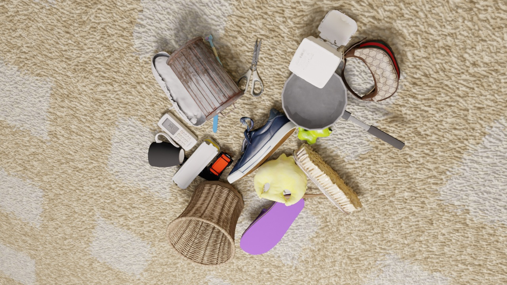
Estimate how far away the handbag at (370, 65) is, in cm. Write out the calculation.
Edges: (370, 39), (370, 101)
Physical size parallel to the image plane ~ 15.9 cm
Size in the image = 101 - 39 = 62 px
Focal length ~ 360 px
Distance = focal length * physical size / size in the image = 360 * 15.9 / 62 = 92.3 cm
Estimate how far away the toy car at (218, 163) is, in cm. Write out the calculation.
Edges: (228, 154), (211, 174)
Physical size parallel to the image plane ~ 8.5 cm
Size in the image = sqrt((228 - 211)**2 + (174 - 154)**2) = 26 px
Distance = focal length * physical size / size in the image = 360 * 8.5 / 26 = 117.7 cm
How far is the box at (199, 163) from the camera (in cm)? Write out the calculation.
Edges: (215, 141), (177, 185)
Physical size parallel to the image plane ~ 19.2 cm
Size in the image = sqrt((215 - 177)**2 + (185 - 141)**2) = 58 px
Distance = focal length * physical size / size in the image = 360 * 19.2 / 58 = 119.2 cm
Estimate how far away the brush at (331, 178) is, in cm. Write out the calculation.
Edges: (297, 149), (355, 210)
Physical size parallel to the image plane ~ 25.6 cm
Size in the image = sqrt((355 - 297)**2 + (210 - 149)**2) = 84 px
Distance = focal length * physical size / size in the image = 360 * 25.6 / 84 = 109.7 cm
